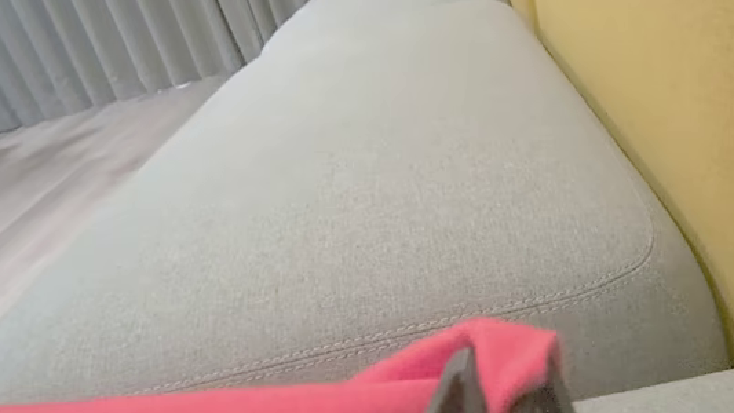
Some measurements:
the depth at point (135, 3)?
3646mm

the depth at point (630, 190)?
479mm

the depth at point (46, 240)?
1995mm

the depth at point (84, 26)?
3710mm

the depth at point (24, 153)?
3261mm

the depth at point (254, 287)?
478mm

